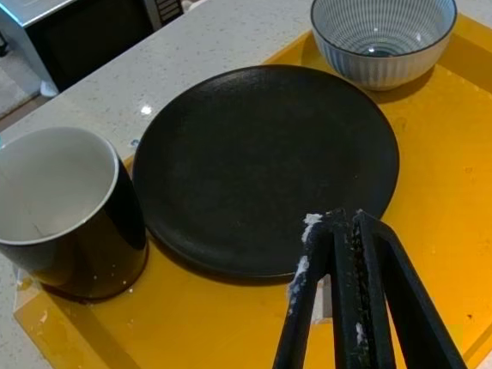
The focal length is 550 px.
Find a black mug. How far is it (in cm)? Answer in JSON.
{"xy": [51, 200], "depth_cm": 37.5}
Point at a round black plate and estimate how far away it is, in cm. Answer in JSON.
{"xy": [269, 147], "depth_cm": 44.4}
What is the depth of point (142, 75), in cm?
51.8
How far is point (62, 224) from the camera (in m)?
0.39
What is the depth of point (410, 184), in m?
0.43
